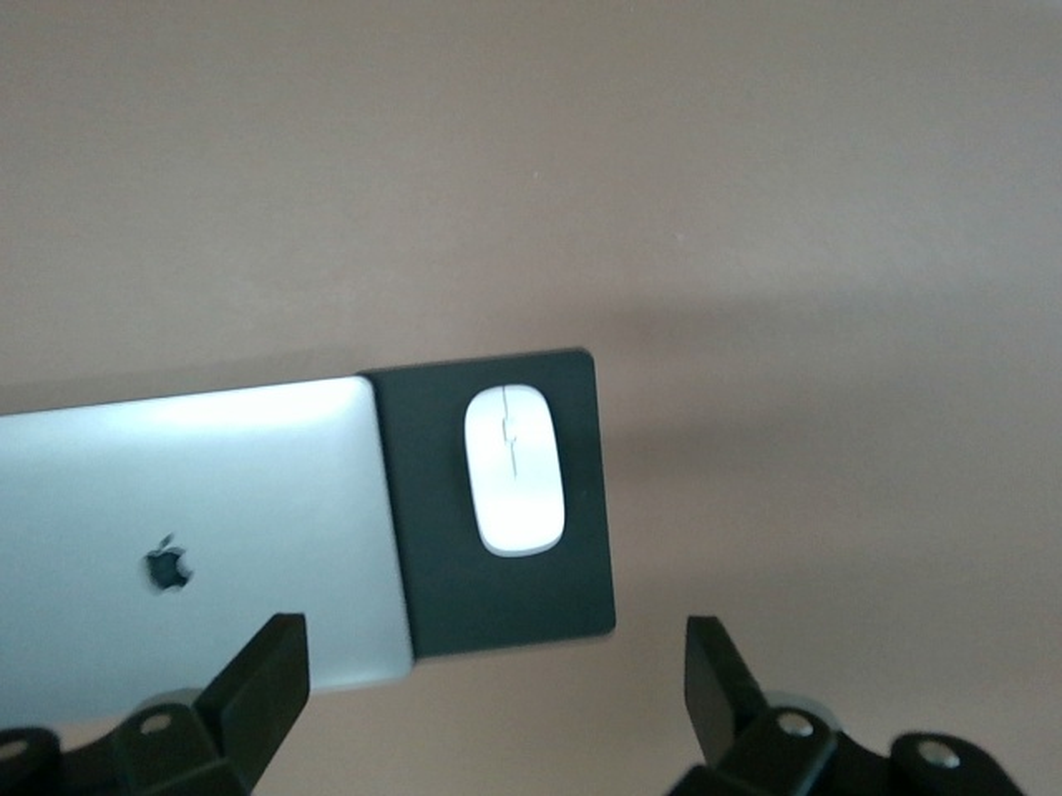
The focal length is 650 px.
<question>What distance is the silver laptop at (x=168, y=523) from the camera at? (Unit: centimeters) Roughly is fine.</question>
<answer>It's roughly 41 centimeters from the lens.</answer>
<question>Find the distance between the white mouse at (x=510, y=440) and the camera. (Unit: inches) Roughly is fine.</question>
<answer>17 inches from the camera.</answer>
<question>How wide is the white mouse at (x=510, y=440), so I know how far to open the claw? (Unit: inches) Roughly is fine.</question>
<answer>Approximately 2 inches.</answer>
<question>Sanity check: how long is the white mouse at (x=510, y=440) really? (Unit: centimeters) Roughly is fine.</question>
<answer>12 centimeters end to end.</answer>
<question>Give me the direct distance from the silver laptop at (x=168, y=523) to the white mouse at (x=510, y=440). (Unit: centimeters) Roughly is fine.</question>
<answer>Around 23 centimeters, point to point.</answer>
